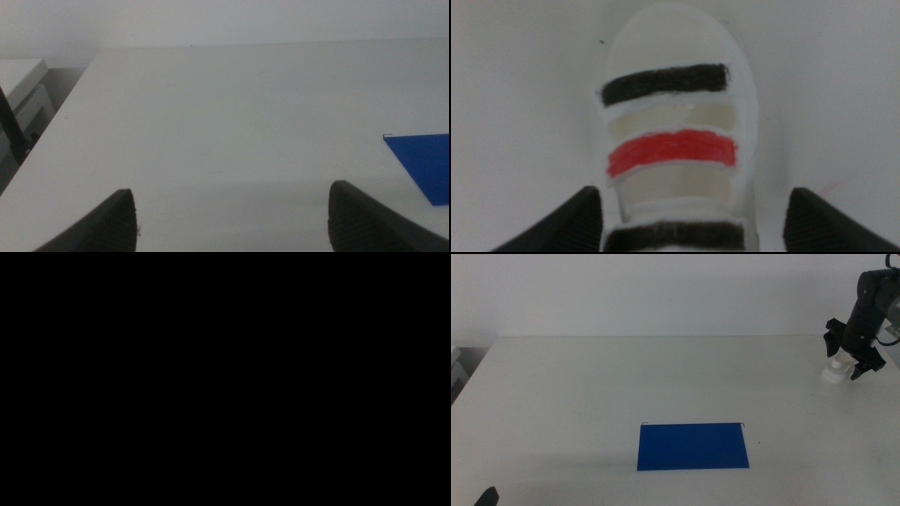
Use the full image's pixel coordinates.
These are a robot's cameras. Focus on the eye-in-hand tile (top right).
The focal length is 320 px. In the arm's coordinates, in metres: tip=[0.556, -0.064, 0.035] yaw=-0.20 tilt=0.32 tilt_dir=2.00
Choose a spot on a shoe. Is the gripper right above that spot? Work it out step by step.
Shoe: pixel (675, 133)
Where the gripper would land: (696, 199)
Error right in the image ≈ 0.000 m
Error up in the image ≈ 0.033 m
Image right, in the arm's axes = (cos(yaw), sin(yaw)) = (cos(-0.20), sin(-0.20)) = (0.980, -0.199)
Image up, in the arm's axes = (-sin(yaw), cos(yaw)) = (0.199, 0.980)
Move = error right × image right + error up × image up = 0.000 × (0.980, -0.199) + 0.033 × (0.199, 0.980) = (0.007, 0.032) m
Target = tip + move = (0.556, -0.064) + (0.007, 0.032) = (0.563, -0.032) m
Distance to move = √(0.007² + 0.032²) = 0.033 m
Lined up (within 0.02 m)? 0.033 ≥ 0.02, so no
